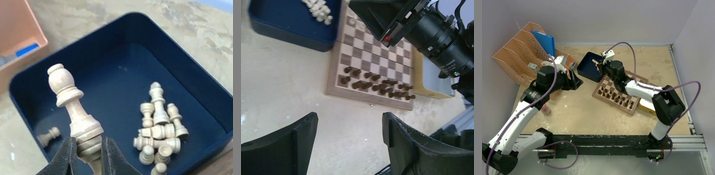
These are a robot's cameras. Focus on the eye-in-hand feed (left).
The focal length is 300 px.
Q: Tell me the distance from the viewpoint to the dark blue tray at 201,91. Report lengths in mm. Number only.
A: 343
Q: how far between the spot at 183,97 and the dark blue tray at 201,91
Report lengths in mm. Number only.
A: 28
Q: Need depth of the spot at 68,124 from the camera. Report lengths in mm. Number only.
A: 349
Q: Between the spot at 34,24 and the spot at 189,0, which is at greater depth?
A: spot at 189,0
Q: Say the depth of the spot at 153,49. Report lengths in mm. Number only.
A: 395
